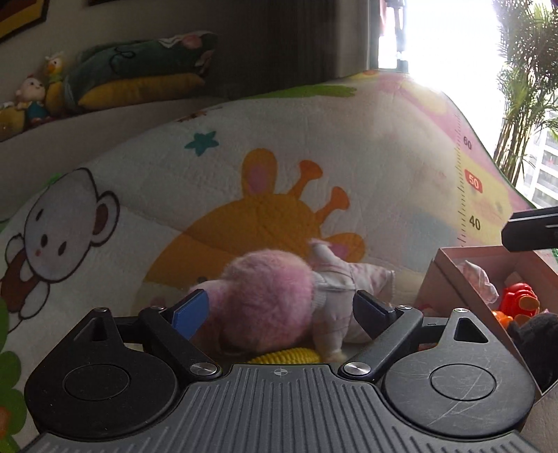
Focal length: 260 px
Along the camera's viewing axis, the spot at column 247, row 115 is 13.8 inches out.
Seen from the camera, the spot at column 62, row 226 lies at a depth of 10.8 inches.
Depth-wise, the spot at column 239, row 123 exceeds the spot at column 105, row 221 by 2.1 inches.
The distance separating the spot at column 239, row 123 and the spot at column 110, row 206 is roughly 8.2 inches.
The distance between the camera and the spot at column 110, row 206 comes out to 11.4 inches.
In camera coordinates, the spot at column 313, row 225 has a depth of 11.9 inches.
